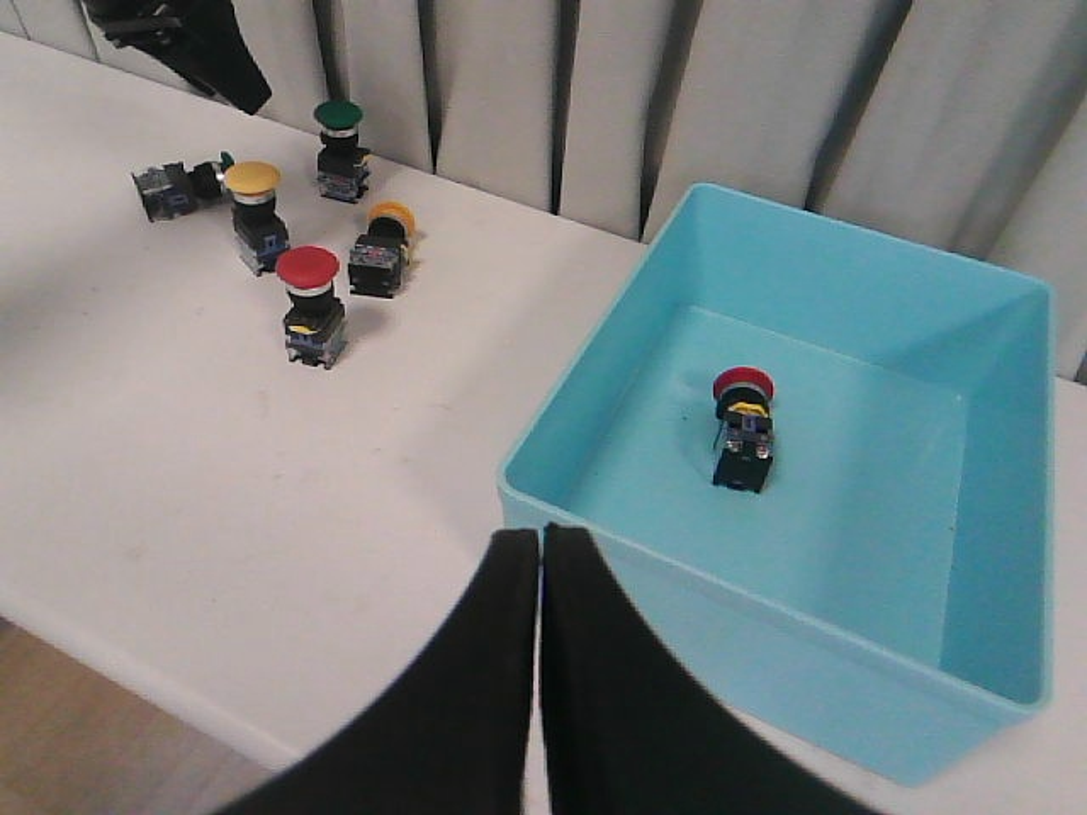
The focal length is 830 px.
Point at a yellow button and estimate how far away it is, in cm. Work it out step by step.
Location: (250, 177)
Endpoints: (225, 178), (279, 178)
Apparent span = 279 - 225 = 54 px
Physical span ≈ 3.6 cm
Distance from the camera = focal length · physical span / apparent span = 830 · 3.6 / 54 = 55.3 cm
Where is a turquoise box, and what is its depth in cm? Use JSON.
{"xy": [858, 603], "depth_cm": 46.1}
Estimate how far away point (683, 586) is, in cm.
35.9
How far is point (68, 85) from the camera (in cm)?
80.5
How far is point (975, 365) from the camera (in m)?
0.568
